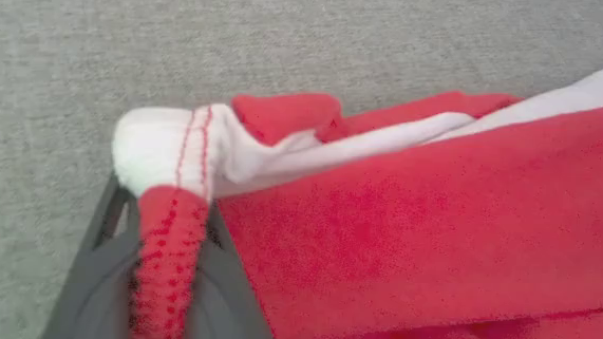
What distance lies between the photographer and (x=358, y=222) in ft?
0.48

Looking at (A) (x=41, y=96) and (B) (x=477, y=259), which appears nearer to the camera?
(A) (x=41, y=96)

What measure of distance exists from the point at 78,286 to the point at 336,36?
139mm

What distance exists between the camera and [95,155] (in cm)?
12.6

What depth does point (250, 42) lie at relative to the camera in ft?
0.54

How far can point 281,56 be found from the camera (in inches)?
6.65

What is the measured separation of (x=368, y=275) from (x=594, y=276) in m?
0.07

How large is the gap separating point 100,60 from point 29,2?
27 millimetres

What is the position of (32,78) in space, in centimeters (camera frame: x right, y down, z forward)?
(-7.0, -2.3, 12.4)

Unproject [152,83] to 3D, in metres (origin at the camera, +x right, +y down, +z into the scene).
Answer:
(-0.042, -0.023, 0.142)

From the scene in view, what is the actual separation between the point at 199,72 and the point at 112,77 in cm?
2.7

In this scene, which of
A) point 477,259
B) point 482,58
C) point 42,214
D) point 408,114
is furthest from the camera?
point 482,58

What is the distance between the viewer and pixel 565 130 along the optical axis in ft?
0.64

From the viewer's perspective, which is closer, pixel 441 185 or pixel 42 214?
pixel 42 214

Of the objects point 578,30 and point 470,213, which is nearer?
point 470,213

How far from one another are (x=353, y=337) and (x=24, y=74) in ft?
0.34

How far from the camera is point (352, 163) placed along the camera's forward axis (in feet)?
0.50

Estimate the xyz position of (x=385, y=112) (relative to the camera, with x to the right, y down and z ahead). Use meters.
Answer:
(0.026, -0.018, 0.176)

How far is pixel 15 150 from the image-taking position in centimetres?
11.6

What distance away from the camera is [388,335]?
139 mm

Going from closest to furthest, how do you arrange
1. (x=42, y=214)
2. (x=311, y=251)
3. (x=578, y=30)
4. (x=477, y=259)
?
(x=42, y=214)
(x=311, y=251)
(x=477, y=259)
(x=578, y=30)

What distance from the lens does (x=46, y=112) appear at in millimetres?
123

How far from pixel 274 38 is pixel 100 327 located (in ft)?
0.41
